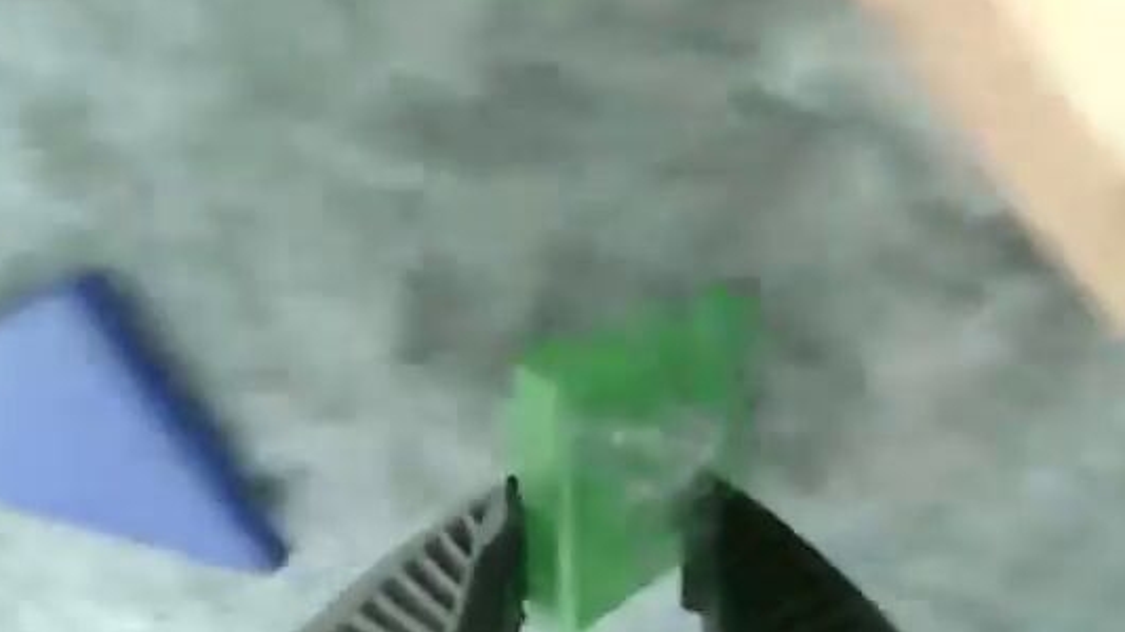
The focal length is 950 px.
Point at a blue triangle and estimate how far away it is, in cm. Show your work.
Position in the image: (85, 418)
Edges: (95, 529), (151, 326)
Apparent size = √((151 − 95)² + (529 − 326)²) = 211 px
Actual size ≈ 2.8 cm
Distance = focal length × actual size / apparent size = 950 × 2.8 / 211 = 12.6 cm
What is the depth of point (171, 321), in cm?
12.4
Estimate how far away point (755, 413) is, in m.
0.13
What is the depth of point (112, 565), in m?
0.14
